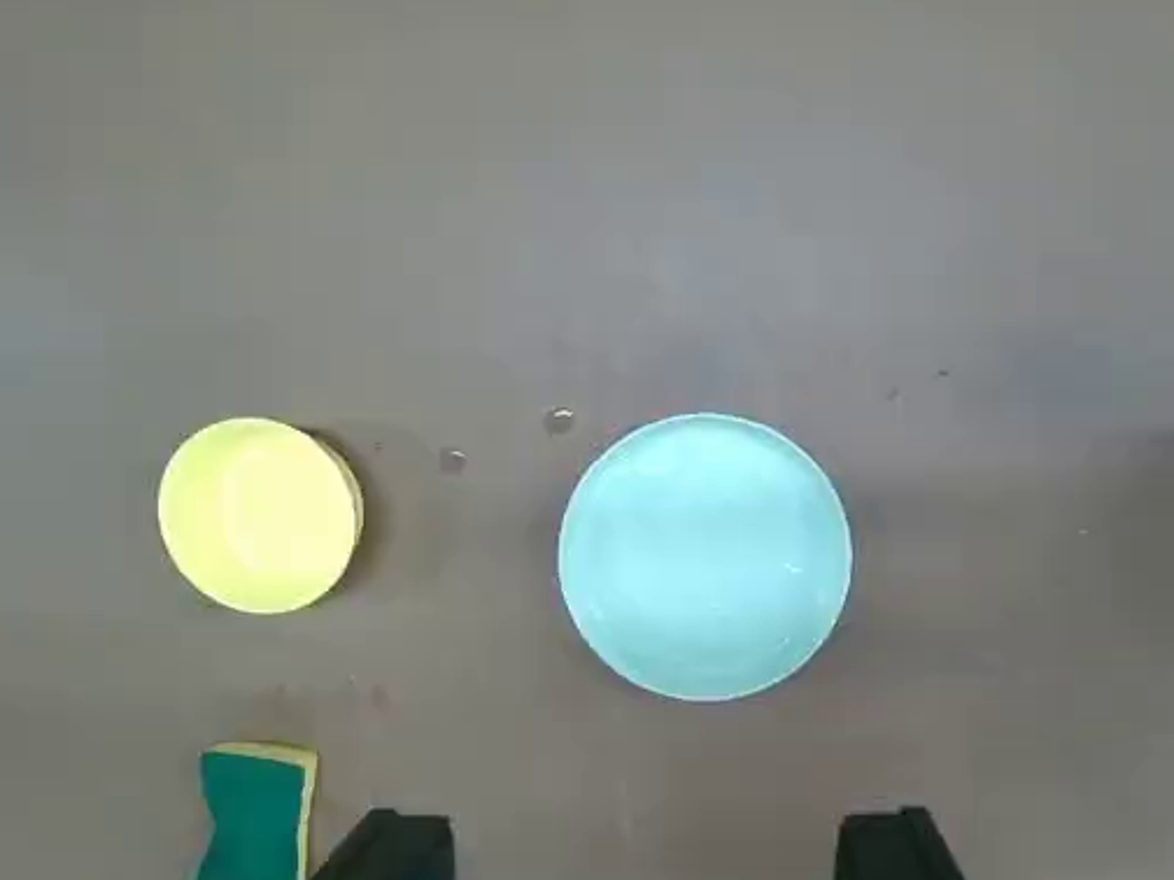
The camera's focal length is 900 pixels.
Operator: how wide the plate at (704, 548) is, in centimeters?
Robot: 18.3 cm.
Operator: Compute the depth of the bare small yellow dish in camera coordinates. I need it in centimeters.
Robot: 57.4 cm.
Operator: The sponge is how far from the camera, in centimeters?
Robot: 60.1 cm.
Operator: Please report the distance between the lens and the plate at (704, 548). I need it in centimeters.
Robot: 58.2 cm.
